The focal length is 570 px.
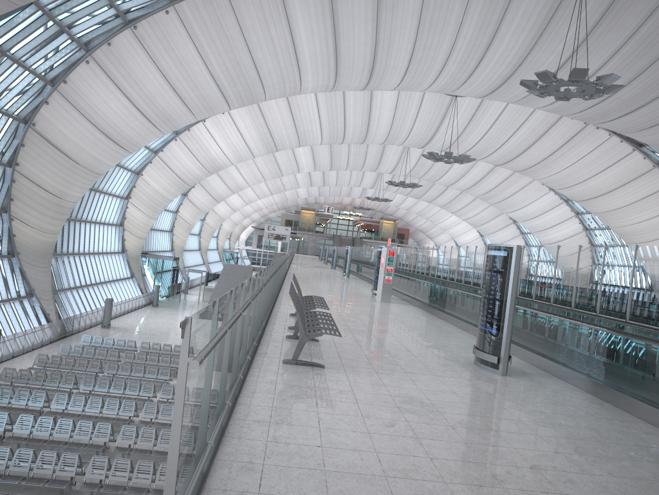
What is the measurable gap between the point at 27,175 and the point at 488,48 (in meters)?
23.9

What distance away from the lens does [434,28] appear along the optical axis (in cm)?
2748

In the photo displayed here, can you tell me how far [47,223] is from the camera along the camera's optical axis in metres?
30.7

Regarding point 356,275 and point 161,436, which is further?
point 356,275

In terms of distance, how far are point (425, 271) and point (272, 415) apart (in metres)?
20.8

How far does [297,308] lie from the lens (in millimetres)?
7171

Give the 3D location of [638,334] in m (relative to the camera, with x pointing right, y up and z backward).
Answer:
(4.84, -1.36, -8.94)

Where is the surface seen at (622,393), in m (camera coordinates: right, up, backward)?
(3.54, -1.76, -6.90)

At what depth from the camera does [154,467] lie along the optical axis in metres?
13.9

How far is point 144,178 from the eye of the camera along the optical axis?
1805 inches

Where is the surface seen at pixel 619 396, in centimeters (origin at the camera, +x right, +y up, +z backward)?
(353, -181, -696)

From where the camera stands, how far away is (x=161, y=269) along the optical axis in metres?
53.2

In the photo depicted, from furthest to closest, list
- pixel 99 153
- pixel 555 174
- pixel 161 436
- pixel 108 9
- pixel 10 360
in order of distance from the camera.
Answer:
pixel 555 174 > pixel 99 153 > pixel 10 360 > pixel 108 9 > pixel 161 436

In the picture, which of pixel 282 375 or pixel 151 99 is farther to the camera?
pixel 151 99

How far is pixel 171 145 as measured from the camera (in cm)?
4455

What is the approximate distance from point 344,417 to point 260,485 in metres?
1.75

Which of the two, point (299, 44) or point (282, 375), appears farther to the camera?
point (299, 44)

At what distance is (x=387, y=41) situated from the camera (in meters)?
28.2

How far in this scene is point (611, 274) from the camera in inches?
410

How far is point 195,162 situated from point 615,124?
31047mm

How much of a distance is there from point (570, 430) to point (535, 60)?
90.2 feet

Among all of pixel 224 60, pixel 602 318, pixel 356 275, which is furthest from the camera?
pixel 356 275

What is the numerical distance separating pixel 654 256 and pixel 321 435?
7184 mm
